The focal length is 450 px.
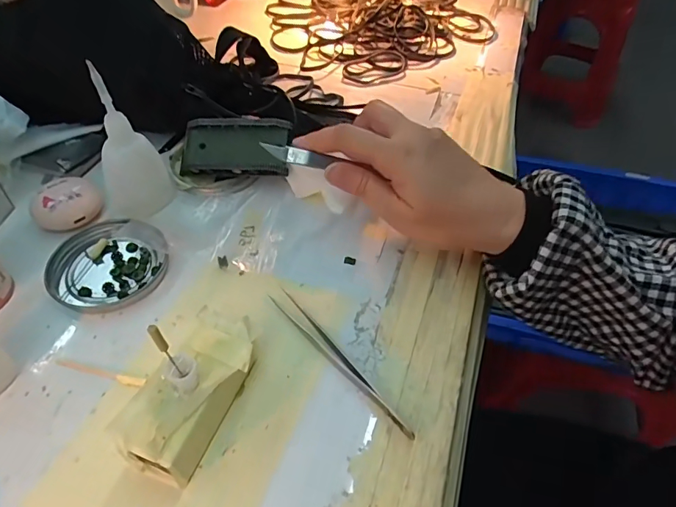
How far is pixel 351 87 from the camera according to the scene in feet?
1.617

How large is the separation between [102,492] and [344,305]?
16.8 cm

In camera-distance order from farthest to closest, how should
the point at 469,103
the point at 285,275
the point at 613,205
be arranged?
the point at 613,205 > the point at 469,103 > the point at 285,275

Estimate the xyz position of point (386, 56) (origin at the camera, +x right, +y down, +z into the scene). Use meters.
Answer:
(0.056, -0.230, 0.529)

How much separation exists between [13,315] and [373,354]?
236mm

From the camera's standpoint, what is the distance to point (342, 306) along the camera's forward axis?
305 mm

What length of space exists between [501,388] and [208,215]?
0.624 m

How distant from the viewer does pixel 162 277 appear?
312mm

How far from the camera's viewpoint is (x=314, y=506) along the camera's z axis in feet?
0.739

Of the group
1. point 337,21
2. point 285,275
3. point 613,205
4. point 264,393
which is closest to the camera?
point 264,393

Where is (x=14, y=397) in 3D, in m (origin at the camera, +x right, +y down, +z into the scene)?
(-0.185, 0.083, 0.260)

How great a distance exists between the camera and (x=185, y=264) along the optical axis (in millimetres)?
312

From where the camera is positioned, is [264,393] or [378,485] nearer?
[378,485]

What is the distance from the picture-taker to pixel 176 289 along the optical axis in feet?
0.999

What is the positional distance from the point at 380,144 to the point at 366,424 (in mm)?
173

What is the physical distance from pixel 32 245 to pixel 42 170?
0.085m

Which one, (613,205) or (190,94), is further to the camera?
(613,205)

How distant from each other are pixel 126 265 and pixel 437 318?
0.720 ft

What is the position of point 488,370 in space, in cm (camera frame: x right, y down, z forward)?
(26.2, 20.4, 78.8)

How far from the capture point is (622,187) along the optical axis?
30.03 inches

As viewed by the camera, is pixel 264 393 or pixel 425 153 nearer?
pixel 264 393

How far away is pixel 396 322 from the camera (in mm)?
297

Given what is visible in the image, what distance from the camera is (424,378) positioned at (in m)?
0.270
